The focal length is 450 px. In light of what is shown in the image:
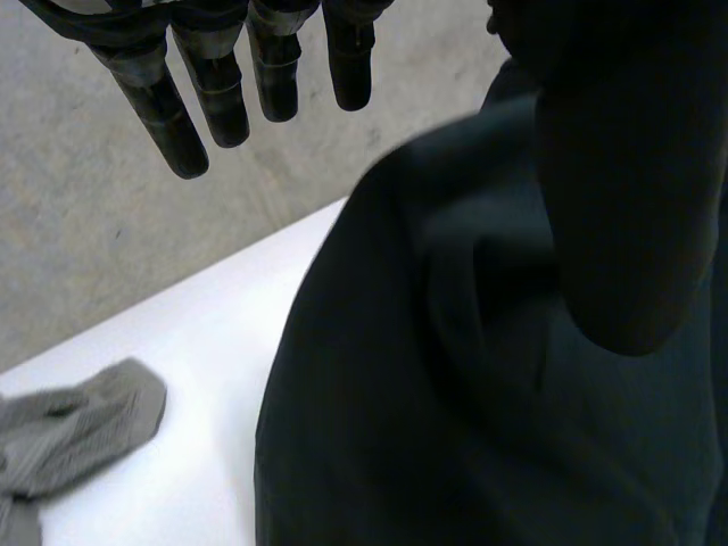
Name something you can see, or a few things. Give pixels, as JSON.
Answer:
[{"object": "garment", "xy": [397, 398]}]

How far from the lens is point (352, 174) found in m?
0.720
